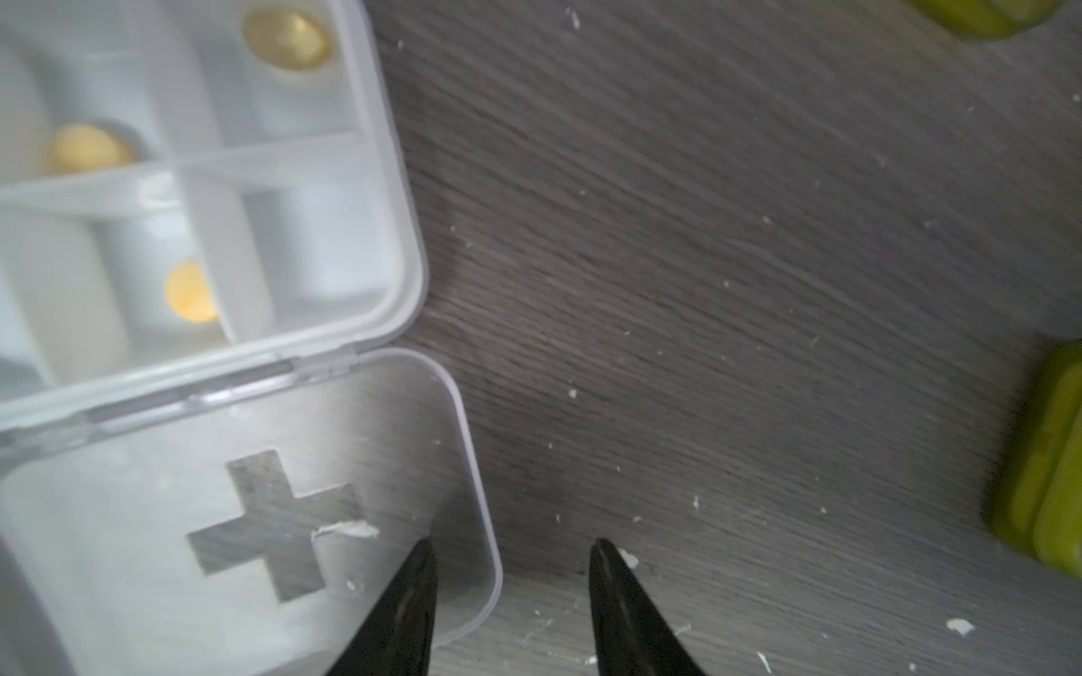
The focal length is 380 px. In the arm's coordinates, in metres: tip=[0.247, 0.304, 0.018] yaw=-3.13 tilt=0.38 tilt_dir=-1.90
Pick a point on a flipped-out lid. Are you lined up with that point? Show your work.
Flipped-out lid: at (216, 517)
Where the gripper would land: (524, 541)
Offset right in the picture ~ -0.073 m
Offset up in the picture ~ 0.012 m
Picture right, in the arm's axes = (cos(yaw), sin(yaw)) = (cos(-3.13), sin(-3.13)) = (-1.000, -0.012)
Picture up, in the arm's axes = (-sin(yaw), cos(yaw)) = (0.012, -1.000)
Move = offset right * picture right + offset up * picture up = -0.073 * (-1.000, -0.012) + 0.012 * (0.012, -1.000) = (0.073, -0.011) m
Goal = tip + move = (0.247, 0.304) + (0.073, -0.011) = (0.320, 0.293) m
Length of the move = sqrt(0.073**2 + (-0.011)**2) = 0.074 m
Lined up (within 0.02 m)? 0.074 >= 0.02, so no
